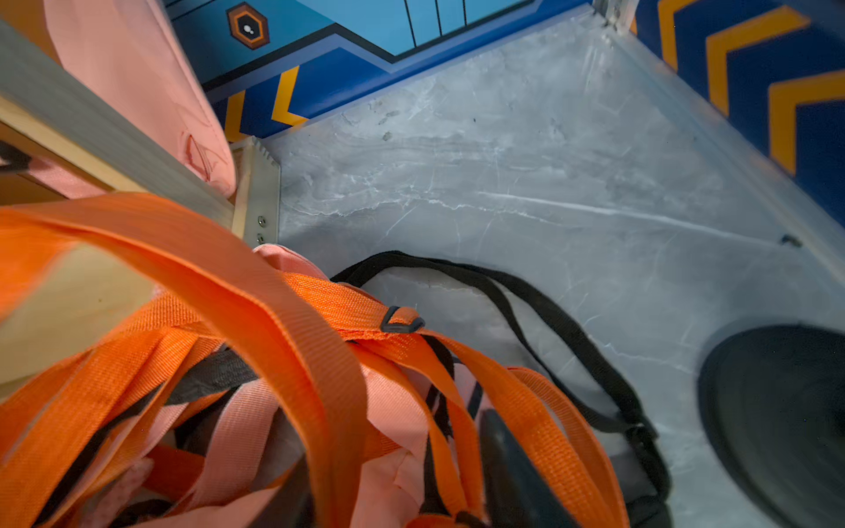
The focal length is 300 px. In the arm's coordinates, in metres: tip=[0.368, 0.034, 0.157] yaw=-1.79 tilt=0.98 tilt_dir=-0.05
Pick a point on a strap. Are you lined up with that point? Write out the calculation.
Strap: at (632, 424)
Going straight down, the gripper lands at: (464, 427)
Error right in the image ≈ 0.104 m
Error up in the image ≈ 0.003 m
Image right, in the arm's axes = (cos(yaw), sin(yaw)) = (cos(-1.79), sin(-1.79)) = (-0.217, -0.976)
Image up, in the arm's axes = (-sin(yaw), cos(yaw)) = (0.976, -0.217)
Move = error right · image right + error up · image up = 0.104 · (-0.217, -0.976) + 0.003 · (0.976, -0.217) = (-0.020, -0.102) m
New position = tip + move = (0.368, 0.034) + (-0.020, -0.102) = (0.348, -0.068) m
Distance to move = √((-0.020)² + (-0.102)²) = 0.104 m
Lined up (within 0.02 m)? 0.104 ≥ 0.02, so no
